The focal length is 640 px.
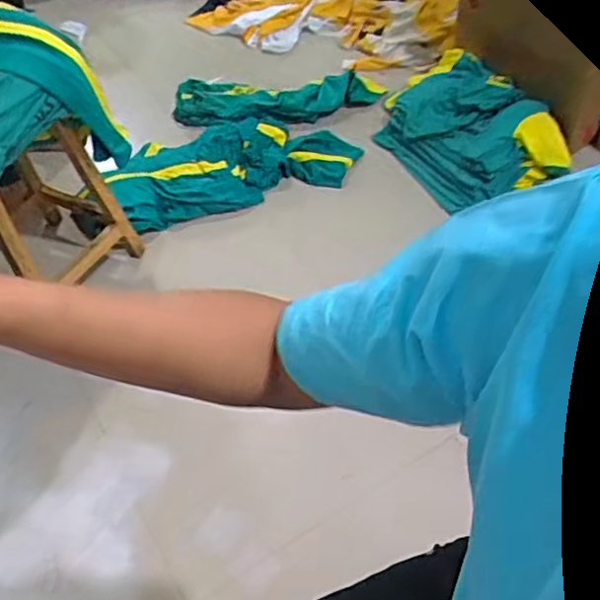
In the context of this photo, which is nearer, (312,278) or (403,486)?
(403,486)

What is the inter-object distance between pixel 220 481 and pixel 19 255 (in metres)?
0.62

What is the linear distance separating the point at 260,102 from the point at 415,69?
55.0 centimetres

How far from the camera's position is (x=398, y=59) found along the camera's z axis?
2.07 m

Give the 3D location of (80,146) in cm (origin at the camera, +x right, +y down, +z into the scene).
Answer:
(-46.3, -32.4, 134.0)

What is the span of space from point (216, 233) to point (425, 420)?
4.331ft

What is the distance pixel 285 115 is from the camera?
185.2cm

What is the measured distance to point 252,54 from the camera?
7.220ft

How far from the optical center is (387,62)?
207.7 centimetres

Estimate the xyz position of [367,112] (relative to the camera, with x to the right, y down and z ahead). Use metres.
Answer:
(0.205, -0.570, 1.925)

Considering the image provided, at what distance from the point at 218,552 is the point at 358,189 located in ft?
3.31

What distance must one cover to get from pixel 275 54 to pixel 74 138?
3.600 feet

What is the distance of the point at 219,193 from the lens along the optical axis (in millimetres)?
1704

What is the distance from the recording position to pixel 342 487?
116.7cm

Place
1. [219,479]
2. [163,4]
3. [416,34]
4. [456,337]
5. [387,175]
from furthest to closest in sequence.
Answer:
[163,4] > [416,34] > [387,175] > [219,479] > [456,337]

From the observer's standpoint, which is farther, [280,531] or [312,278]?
[312,278]

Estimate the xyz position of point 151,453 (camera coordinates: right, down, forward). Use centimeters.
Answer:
(-29.6, 30.6, 126.5)

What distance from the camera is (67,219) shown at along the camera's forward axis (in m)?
1.70

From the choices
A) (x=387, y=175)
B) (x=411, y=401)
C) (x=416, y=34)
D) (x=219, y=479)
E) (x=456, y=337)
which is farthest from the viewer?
(x=416, y=34)

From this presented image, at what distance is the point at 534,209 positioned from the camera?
309 mm

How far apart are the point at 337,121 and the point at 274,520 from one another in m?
1.18

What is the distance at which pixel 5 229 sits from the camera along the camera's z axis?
1.24 metres
